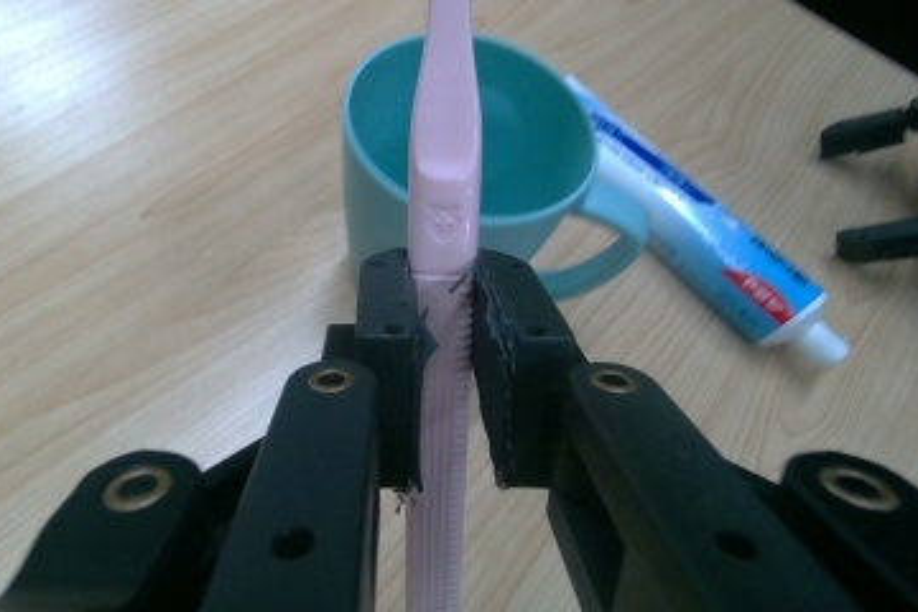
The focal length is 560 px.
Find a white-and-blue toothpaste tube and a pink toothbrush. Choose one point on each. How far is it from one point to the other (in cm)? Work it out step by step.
White-and-blue toothpaste tube: pixel (733, 269), depth ~ 26.4 cm
Pink toothbrush: pixel (444, 138), depth ~ 9.4 cm
Offset across the image ~ 15.0 cm
Depth offset = 26.4 - 9.4 = 17.0 cm
Straight-line distance = sqrt(offset across the image**2 + depth offset**2) = sqrt(15.0**2 + 17.0**2) = 22.7 cm
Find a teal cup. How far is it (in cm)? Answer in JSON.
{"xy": [541, 182], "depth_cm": 21.9}
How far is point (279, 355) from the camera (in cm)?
24.2
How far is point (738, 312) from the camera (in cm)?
26.8
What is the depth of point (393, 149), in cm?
22.8
